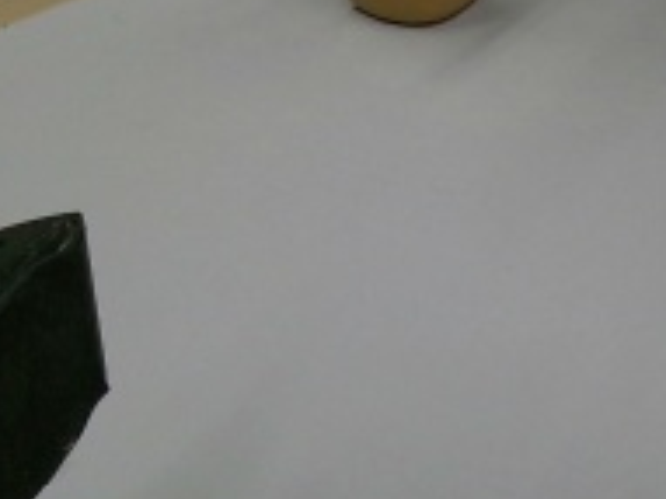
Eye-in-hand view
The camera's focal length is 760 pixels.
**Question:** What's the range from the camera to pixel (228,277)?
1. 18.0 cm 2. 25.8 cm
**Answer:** 2

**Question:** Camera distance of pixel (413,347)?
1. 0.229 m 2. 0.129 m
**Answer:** 1

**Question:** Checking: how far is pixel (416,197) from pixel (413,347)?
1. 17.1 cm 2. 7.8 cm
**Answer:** 2

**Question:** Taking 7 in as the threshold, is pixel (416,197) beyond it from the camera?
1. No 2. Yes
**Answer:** 2

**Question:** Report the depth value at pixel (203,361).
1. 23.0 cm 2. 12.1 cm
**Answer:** 1

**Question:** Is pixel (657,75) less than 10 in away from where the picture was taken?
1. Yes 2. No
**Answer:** 2

